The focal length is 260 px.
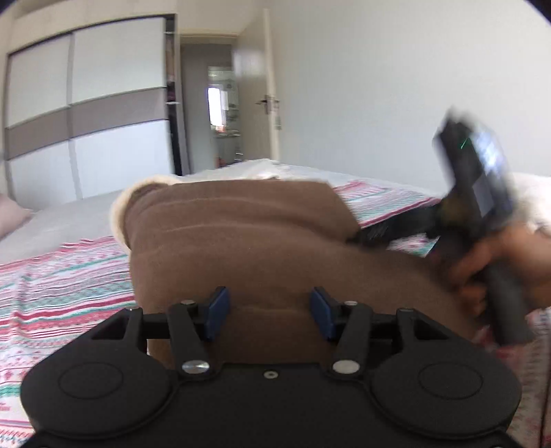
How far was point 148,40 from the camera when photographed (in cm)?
149.5

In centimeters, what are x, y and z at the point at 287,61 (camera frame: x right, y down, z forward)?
(15.1, -143.3, 177.5)

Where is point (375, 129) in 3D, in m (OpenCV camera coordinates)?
(0.658, -0.651, 1.399)

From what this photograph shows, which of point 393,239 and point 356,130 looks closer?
point 393,239

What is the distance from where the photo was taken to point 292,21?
61.10 inches

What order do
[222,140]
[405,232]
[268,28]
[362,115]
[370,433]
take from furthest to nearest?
[222,140] → [268,28] → [362,115] → [405,232] → [370,433]

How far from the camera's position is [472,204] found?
0.144 m

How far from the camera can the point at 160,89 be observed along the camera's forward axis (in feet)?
5.583

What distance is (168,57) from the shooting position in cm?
165.9

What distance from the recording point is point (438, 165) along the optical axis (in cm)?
113.0

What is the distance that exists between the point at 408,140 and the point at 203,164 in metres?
3.083

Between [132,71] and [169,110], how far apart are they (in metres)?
0.491

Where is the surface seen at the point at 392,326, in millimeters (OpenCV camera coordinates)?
(48, 36, 88)

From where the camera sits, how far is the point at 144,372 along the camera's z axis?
5.4 centimetres

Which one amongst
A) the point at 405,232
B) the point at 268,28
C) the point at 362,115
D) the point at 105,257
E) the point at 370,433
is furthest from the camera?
the point at 268,28

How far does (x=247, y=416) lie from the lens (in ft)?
0.145

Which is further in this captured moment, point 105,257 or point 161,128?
point 161,128

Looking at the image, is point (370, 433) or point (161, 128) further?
point (161, 128)

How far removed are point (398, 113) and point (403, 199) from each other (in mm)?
953

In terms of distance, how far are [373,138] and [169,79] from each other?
5.437 feet

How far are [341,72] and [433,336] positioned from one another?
1.819 m

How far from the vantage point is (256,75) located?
2073 millimetres

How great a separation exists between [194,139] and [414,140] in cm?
310.3
